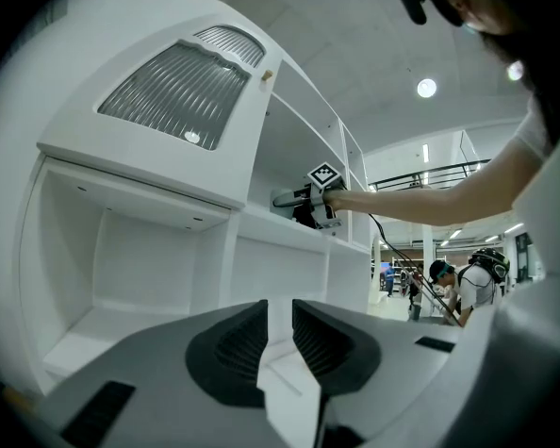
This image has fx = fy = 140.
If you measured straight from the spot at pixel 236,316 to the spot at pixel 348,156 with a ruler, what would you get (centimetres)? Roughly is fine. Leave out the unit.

100

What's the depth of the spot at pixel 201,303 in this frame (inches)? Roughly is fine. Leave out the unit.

9

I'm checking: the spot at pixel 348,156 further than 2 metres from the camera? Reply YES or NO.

NO

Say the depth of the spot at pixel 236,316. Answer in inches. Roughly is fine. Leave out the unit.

3

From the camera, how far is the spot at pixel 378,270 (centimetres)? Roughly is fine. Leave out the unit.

163

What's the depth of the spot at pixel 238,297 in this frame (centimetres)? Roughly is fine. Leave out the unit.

41

